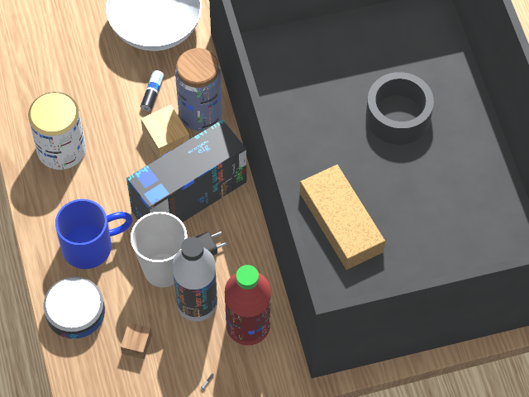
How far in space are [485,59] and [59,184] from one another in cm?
67.5

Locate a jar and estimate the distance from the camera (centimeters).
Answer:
(198, 88), 228.4 centimeters

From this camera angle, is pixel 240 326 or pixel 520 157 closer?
pixel 240 326

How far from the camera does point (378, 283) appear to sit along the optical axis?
226.8 centimetres

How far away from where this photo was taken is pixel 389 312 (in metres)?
2.06

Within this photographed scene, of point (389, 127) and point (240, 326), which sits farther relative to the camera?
point (389, 127)

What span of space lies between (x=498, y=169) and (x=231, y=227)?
16.23 inches

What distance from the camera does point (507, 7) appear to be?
7.327 feet

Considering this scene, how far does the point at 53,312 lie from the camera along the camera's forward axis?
2210 millimetres

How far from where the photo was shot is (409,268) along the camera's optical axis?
2.28 metres

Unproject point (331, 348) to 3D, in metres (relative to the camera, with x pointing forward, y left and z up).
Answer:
(2.123, -0.091, -0.203)

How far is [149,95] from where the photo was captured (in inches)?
94.48

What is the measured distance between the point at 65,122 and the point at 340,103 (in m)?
0.43

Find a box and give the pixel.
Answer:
[190, 174]

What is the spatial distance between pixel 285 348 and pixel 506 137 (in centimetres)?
48.0

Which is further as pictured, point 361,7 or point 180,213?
point 361,7

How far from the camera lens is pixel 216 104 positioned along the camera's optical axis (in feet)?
7.68

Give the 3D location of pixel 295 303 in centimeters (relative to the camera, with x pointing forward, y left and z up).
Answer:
(218.9, -4.3, -14.7)

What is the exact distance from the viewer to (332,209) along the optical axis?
228.1 cm
